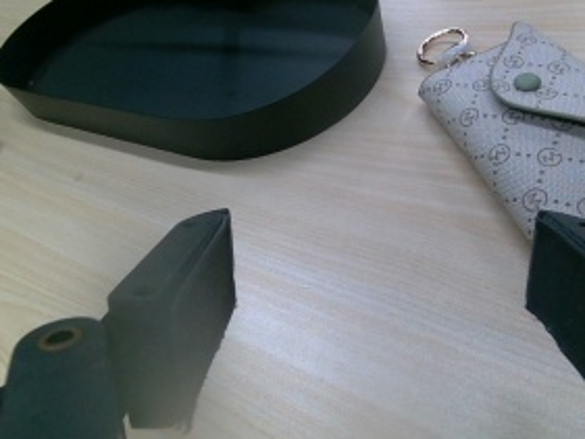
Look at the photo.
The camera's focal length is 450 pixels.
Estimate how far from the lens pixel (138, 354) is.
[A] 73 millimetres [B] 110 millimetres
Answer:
[A]
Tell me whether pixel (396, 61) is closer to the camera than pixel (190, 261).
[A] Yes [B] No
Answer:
[B]
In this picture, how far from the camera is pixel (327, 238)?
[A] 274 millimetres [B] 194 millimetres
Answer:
[B]
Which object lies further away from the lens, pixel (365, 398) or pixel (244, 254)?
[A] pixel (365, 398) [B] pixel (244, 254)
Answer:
[B]
